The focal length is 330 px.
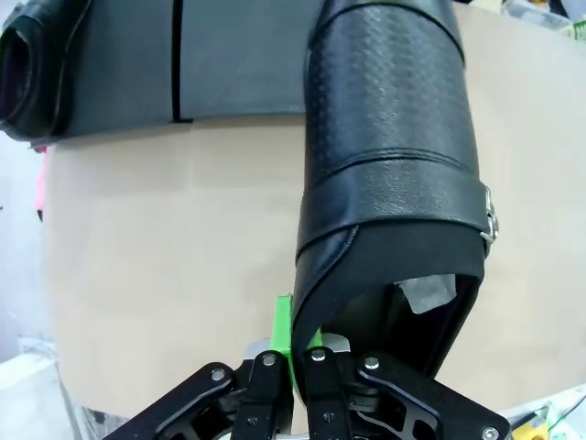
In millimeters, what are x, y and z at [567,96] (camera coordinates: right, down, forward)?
(425, -200, 364)

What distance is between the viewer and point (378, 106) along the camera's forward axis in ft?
0.368

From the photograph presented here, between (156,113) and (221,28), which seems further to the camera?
(156,113)

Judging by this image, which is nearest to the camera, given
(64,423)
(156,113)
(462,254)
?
(462,254)

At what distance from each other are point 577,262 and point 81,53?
2.352 ft

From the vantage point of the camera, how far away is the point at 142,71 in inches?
11.90

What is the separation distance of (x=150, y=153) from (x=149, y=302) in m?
0.184

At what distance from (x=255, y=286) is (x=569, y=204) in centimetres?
45.6

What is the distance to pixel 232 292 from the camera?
37.5 centimetres

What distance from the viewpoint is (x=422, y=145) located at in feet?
0.349

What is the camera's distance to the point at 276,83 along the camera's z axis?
308 millimetres

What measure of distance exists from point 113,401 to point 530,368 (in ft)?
1.979

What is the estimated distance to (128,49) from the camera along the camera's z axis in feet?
0.970

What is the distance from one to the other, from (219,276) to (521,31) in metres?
0.567

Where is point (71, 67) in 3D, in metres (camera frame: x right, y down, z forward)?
(-0.258, -0.182, 0.293)

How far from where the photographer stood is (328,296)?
10.4 centimetres

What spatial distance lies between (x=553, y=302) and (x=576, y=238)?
0.101 m

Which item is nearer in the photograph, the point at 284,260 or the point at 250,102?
the point at 250,102

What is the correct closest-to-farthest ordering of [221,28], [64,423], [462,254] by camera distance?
[462,254]
[221,28]
[64,423]

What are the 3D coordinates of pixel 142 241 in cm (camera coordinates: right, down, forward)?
(-18.7, 2.0, 37.8)

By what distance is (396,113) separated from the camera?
0.110 metres

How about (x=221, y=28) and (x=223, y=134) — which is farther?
(x=223, y=134)

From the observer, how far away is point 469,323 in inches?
14.48
